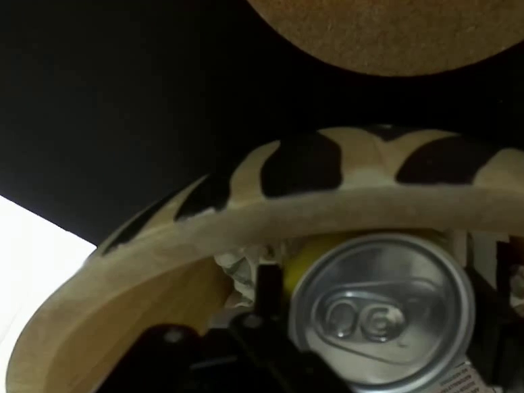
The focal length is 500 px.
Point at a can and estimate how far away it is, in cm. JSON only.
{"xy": [382, 296], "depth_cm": 14.8}
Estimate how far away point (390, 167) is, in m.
0.126
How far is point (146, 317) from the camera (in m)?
0.262
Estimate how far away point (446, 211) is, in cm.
11.9
